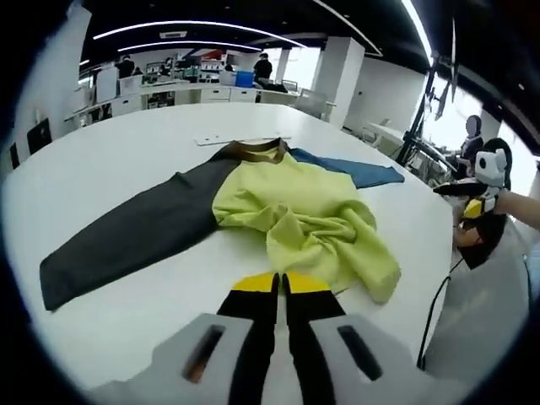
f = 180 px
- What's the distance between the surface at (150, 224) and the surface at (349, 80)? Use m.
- My estimate is 4.772 m.
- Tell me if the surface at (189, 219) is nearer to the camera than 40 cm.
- yes
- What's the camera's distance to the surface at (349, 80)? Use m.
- The surface at (349, 80) sits about 3.433 m away.
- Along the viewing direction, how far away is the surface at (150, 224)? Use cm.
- Its depth is about 18.4 cm.
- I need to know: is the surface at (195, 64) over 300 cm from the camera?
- yes
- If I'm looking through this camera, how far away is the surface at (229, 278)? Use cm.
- About 16.6 cm from the camera.
